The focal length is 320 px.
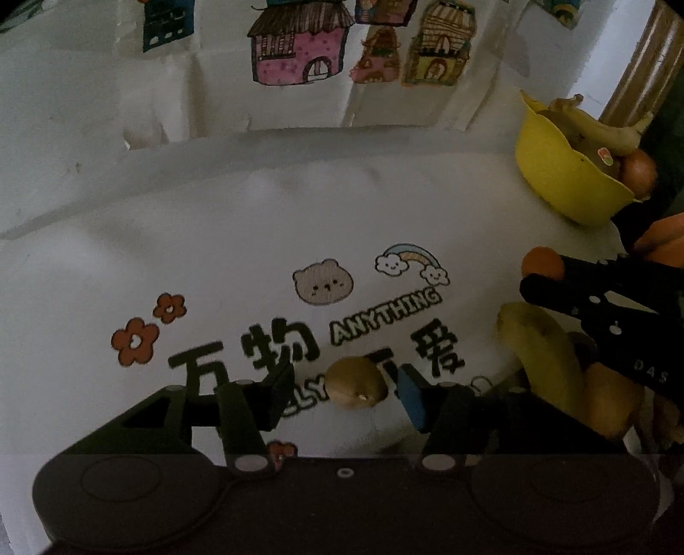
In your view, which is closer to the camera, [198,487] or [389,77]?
[198,487]

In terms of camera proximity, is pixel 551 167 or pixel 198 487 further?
pixel 551 167

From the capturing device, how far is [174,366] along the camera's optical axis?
166mm

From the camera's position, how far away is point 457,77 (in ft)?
1.02

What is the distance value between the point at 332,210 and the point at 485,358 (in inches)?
6.55

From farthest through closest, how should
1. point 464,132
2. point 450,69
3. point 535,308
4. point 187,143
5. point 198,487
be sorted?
point 464,132, point 450,69, point 187,143, point 535,308, point 198,487

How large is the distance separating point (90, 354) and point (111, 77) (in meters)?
0.21

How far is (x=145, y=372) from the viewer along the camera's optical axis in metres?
0.16

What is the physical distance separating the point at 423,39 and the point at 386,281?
256mm

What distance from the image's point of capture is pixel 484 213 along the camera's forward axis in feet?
1.03

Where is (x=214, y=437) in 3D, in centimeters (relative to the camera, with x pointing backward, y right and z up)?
(-14.8, -6.8, -7.7)

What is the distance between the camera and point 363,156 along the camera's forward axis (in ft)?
1.03

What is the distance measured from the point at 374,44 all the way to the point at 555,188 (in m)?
0.27

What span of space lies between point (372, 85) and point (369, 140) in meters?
0.07

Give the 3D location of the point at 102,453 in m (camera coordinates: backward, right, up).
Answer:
(-0.052, -0.056, -0.038)

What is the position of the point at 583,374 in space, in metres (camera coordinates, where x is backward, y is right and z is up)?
(-0.169, 0.163, -0.056)

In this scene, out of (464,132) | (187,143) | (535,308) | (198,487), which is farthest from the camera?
(464,132)

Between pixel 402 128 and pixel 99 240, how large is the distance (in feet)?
1.15

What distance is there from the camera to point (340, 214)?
26.1cm

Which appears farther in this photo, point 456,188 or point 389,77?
point 456,188

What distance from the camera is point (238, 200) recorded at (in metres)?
0.24

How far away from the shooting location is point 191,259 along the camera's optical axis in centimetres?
20.6

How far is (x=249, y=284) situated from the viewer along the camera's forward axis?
207 millimetres
